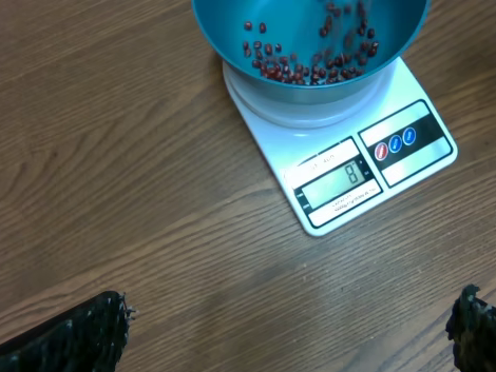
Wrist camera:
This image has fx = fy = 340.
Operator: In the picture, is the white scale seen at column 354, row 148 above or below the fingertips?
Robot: above
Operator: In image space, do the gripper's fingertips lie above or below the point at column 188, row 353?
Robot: above
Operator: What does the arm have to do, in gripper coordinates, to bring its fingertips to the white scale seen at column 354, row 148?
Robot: right: 0.052 metres, down: 0.025 metres and forward: 0.210 metres
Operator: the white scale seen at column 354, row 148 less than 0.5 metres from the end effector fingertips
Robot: yes
